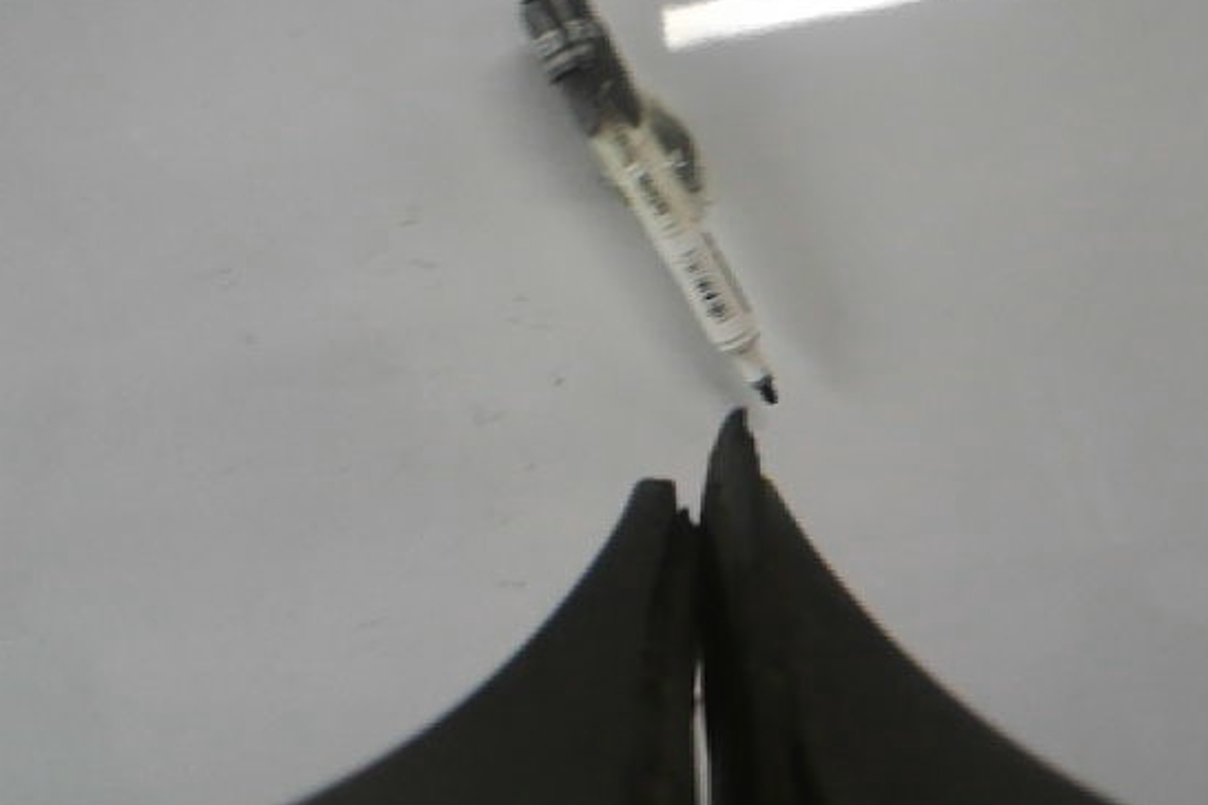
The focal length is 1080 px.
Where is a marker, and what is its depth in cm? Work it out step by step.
Location: (641, 145)
Endpoints: (632, 211), (697, 169)
Size in pixels = sqrt((697 - 632)^2 + (211 - 169)^2) = 77 px
Actual size: about 2.3 cm
Depth = focal length * actual size / size in pixels = 1080 * 2.3 / 77 = 32.3 cm
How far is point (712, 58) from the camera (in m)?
0.33
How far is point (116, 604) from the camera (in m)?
0.34
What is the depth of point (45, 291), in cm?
32.2
